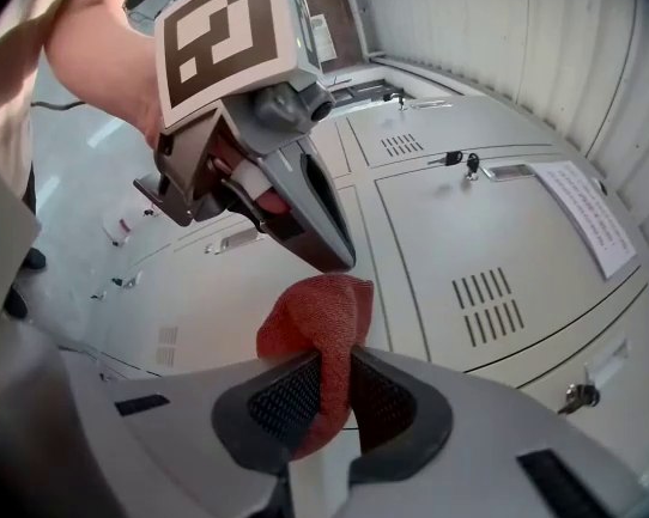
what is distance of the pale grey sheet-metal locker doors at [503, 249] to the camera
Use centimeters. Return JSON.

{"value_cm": 14.6}

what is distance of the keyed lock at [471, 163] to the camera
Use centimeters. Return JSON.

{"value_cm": 18.0}

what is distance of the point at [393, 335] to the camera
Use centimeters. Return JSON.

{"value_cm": 15.2}

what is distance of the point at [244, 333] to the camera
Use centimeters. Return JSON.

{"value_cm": 20.1}

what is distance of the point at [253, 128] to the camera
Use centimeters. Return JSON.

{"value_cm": 7.7}

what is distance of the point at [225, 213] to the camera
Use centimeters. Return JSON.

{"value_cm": 33.9}

